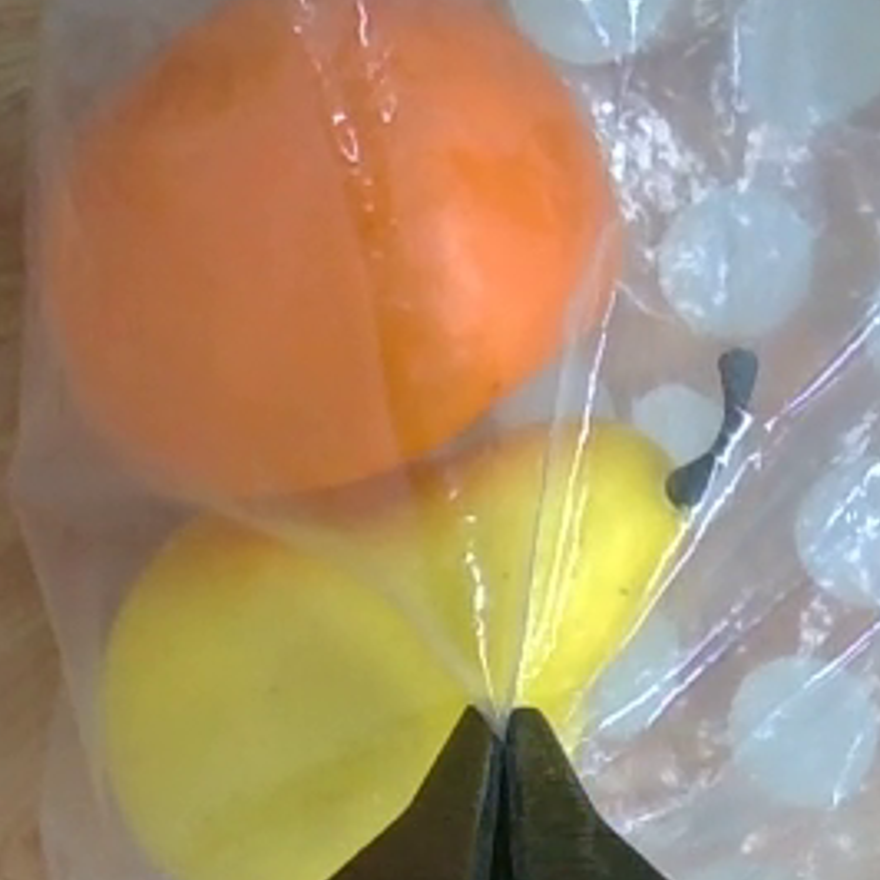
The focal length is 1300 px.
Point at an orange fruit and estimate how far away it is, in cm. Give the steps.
Location: (339, 223)
Endpoints: (163, 50), (468, 424)
Size in pixels = sqrt((468 - 163)**2 + (424 - 50)**2) = 483 px
Real size ~ 6.6 cm
Depth = focal length * real size / size in pixels = 1300 * 6.6 / 483 = 17.8 cm
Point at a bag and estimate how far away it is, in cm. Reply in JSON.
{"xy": [861, 289], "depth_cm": 28.4}
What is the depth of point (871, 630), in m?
0.296
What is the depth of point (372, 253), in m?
0.163
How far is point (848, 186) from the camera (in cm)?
28.0
